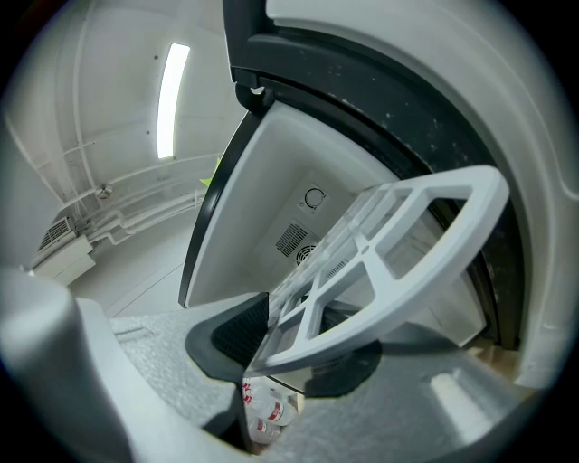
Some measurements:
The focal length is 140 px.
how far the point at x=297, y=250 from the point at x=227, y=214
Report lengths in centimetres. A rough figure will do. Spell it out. Twenty-three centimetres
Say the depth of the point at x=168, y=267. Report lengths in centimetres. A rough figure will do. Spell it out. One hundred fifty-one centimetres
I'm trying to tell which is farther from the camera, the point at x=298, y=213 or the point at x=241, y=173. The point at x=298, y=213
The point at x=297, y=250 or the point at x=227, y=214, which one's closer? The point at x=227, y=214
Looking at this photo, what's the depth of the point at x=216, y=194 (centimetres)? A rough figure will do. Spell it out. Thirteen centimetres
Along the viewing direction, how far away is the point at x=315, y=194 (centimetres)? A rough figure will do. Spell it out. Twenty-nine centimetres
